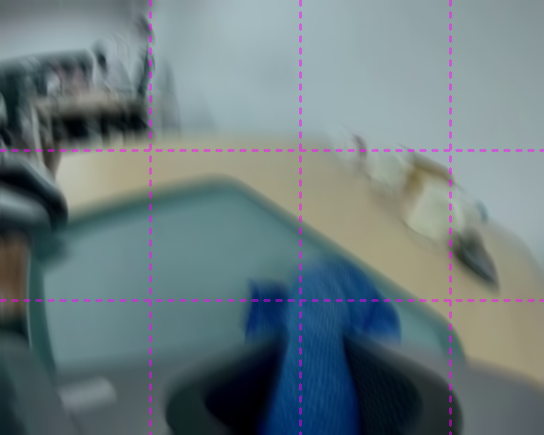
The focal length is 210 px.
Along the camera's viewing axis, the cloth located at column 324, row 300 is 107 mm out.
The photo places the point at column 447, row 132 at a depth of 568 mm.
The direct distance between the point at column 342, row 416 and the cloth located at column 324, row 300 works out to 59 mm.
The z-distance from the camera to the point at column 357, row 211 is 316 mm.
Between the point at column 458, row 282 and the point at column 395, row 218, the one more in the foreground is the point at column 458, row 282.
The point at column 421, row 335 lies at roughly 130 mm from the camera.
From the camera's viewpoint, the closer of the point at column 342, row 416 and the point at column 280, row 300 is the point at column 342, row 416.
